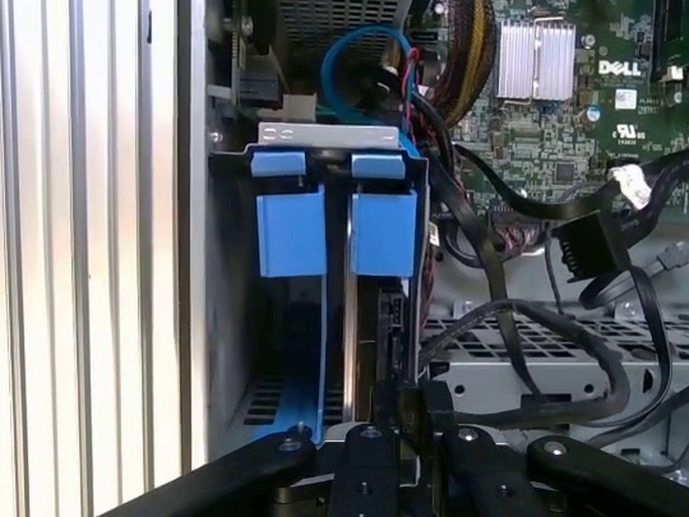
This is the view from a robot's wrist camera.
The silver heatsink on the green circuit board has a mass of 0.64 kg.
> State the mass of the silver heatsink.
The silver heatsink has a mass of 0.64 kg.
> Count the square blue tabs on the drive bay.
Two large ones
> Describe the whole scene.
The inside of an open Dell computer is seen from above, with a green circuit board at the upper right and black cables running below it. A dark drive bay with blue plastic parts sits in the middle, beside a ridged pale metal surface on the left. Black gripper fingers reach in from the bottom edge.
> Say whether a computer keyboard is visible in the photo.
No, there isn't one
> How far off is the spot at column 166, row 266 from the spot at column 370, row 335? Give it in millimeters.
approximately 190 mm
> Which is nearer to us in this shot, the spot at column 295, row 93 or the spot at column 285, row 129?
the spot at column 285, row 129
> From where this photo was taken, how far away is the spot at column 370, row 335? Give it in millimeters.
approximately 170 mm
